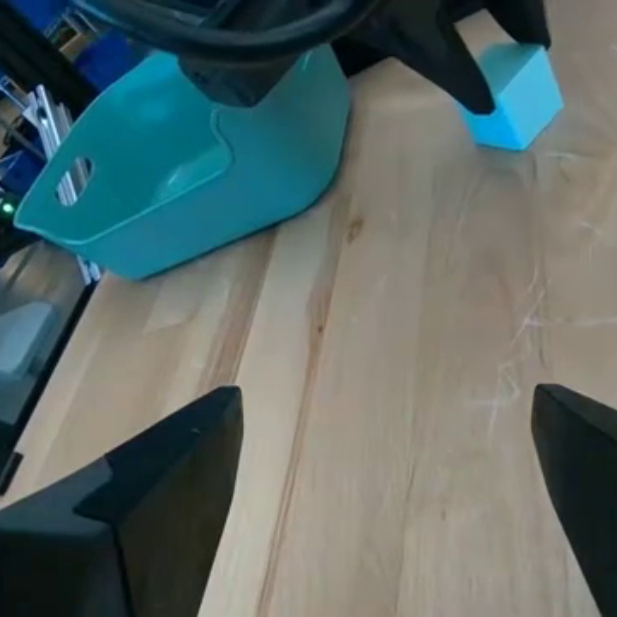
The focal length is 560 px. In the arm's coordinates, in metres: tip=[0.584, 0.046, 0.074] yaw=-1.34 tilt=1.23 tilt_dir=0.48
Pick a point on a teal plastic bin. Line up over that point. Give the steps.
Teal plastic bin: pixel (196, 163)
Going straight down, the gripper lands at: (518, 530)
Error right in the picture ≈ -0.171 m
Error up in the picture ≈ 0.318 m
Picture right, in the arm's axes = (cos(yaw), sin(yaw)) = (cos(-1.34), sin(-1.34)) = (0.229, -0.973)
Picture up, in the arm's axes = (-sin(yaw), cos(yaw)) = (0.973, 0.229)
Move = error right × picture right + error up × picture up = -0.171 × (0.229, -0.973) + 0.318 × (0.973, 0.229) = (0.270, 0.239) m
New position = tip + move = (0.584, 0.046) + (0.270, 0.239) = (0.854, 0.285) m
Distance to move = √(0.270² + 0.239²) = 0.361 m
Lined up before the move (within 0.02 m)? 0.361 ≥ 0.02, so no
